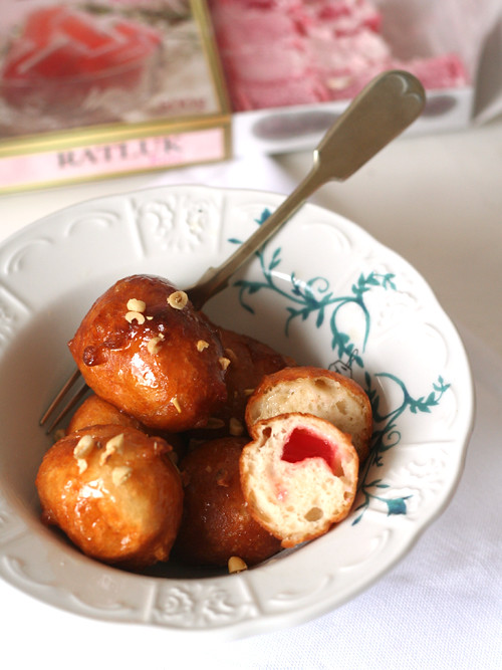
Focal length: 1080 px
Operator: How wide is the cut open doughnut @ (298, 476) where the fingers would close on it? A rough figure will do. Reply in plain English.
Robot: Around 4 centimetres across.
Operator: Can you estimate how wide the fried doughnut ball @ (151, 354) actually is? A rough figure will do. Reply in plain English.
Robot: Approximately 5 centimetres.
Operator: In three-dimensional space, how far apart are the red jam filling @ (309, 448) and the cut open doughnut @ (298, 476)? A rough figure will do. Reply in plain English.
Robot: ~1 centimetre
